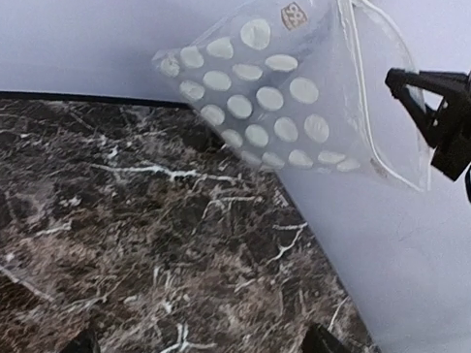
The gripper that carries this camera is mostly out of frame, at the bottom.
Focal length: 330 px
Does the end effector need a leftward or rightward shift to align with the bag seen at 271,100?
right
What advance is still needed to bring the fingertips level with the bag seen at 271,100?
25.8 centimetres
